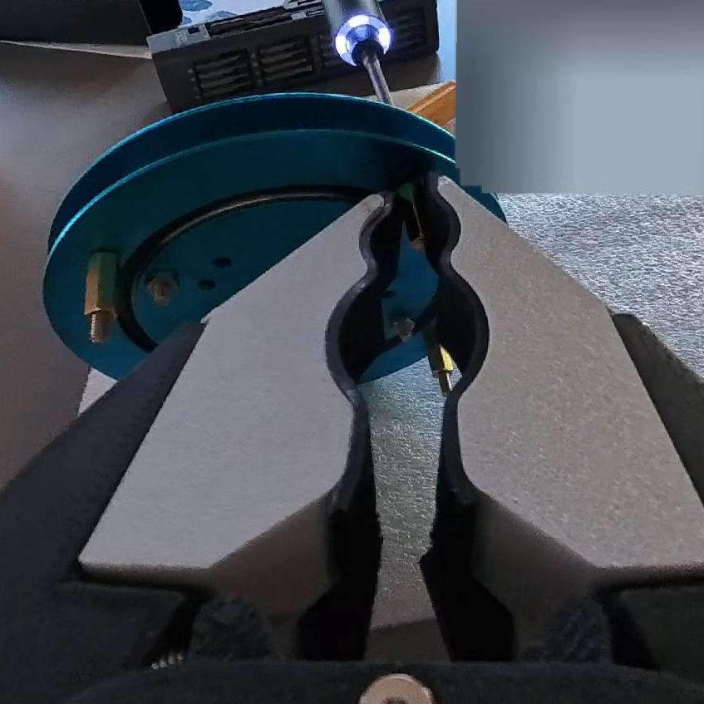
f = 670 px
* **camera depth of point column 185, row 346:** 3.7in
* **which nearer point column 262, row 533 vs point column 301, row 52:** point column 262, row 533
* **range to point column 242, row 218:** 5.8in
